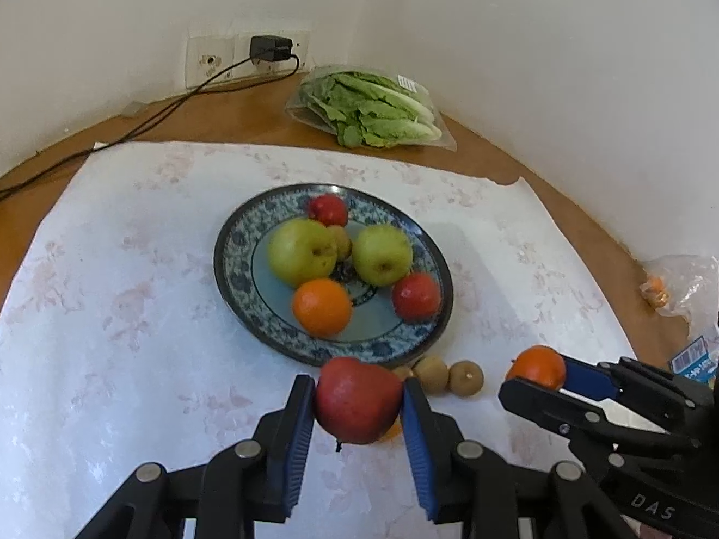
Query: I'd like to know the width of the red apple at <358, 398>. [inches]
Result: 1.1 inches
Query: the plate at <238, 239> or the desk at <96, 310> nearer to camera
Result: The desk
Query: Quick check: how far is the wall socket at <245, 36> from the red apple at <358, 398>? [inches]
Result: 23.3 inches
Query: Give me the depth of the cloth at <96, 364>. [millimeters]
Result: 155 millimeters
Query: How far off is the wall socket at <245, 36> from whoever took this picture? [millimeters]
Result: 404 millimeters
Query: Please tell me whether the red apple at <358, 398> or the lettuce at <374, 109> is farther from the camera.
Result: The lettuce
